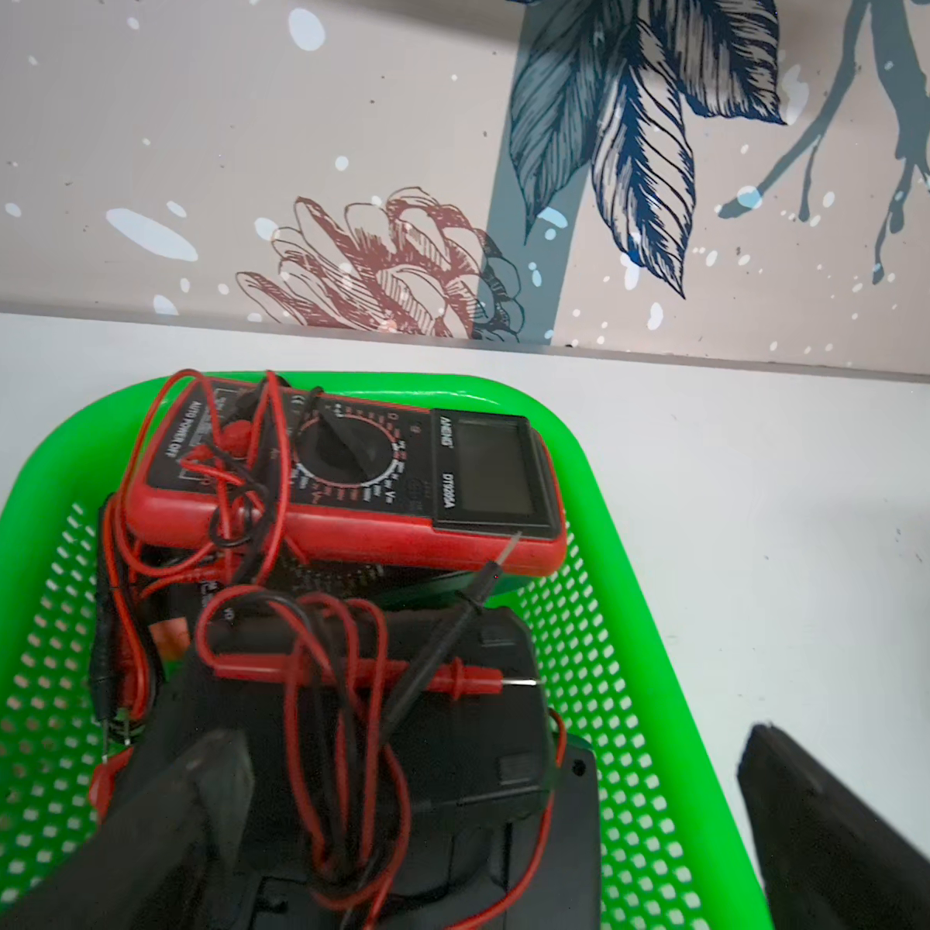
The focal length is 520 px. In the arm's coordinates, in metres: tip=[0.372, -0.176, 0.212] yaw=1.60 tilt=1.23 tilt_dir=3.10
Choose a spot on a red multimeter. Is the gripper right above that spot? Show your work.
Red multimeter: at (341, 474)
Where the gripper would land: (434, 843)
Error right in the image ≈ -0.051 m
Error up in the image ≈ 0.125 m
Image right, in the arm's axes = (cos(yaw), sin(yaw)) = (cos(1.60), sin(1.60)) = (-0.029, 1.000)
Image up, in the arm's axes = (-sin(yaw), cos(yaw)) = (-1.000, -0.029)
Move = error right × image right + error up × image up = -0.051 × (-0.029, 1.000) + 0.125 × (-1.000, -0.029) = (-0.124, -0.055) m
New position = tip + move = (0.372, -0.176) + (-0.124, -0.055) = (0.248, -0.231) m
Length of the move = √((-0.124)² + (-0.055)²) = 0.136 m
Lined up (within 0.02 m)? 0.136 ≥ 0.02, so no
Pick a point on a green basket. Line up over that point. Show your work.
Green basket: at (59, 450)
Where the gripper would land: (434, 843)
Error right in the image ≈ -0.177 m
Error up in the image ≈ 0.134 m
Image right, in the arm's axes = (cos(yaw), sin(yaw)) = (cos(1.60), sin(1.60)) = (-0.029, 1.000)
Image up, in the arm's axes = (-sin(yaw), cos(yaw)) = (-1.000, -0.029)
Move = error right × image right + error up × image up = -0.177 × (-0.029, 1.000) + 0.134 × (-1.000, -0.029) = (-0.129, -0.181) m
New position = tip + move = (0.372, -0.176) + (-0.129, -0.181) = (0.243, -0.357) m
Length of the move = √((-0.129)² + (-0.181)²) = 0.222 m
Lined up already (within 0.02 m)? 0.222 ≥ 0.02, so no
